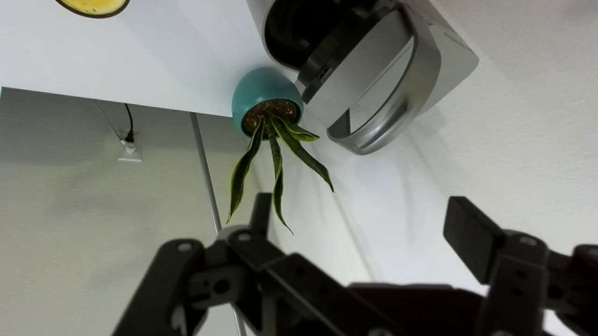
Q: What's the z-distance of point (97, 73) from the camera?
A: Estimated at 61.1 centimetres.
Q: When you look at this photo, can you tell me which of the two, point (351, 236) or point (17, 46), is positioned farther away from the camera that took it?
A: Point (351, 236), it's more distant.
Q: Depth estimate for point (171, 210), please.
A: About 113.5 centimetres from the camera.
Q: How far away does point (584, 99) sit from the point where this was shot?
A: I'd say 53.6 centimetres.
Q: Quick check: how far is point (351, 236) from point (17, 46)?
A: Around 78.6 centimetres.
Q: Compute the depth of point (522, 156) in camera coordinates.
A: Its depth is about 60.3 centimetres.
